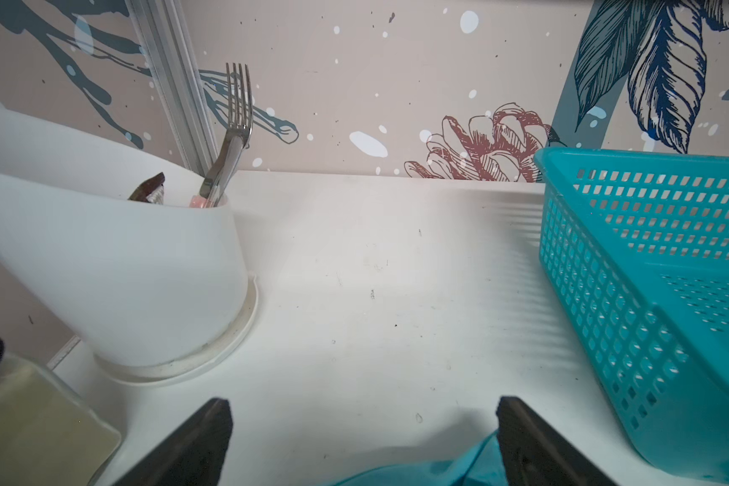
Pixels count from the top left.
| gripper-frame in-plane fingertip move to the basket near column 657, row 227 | 29.9 centimeters right, 2.5 centimeters down |
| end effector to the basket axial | 20.4 centimeters |
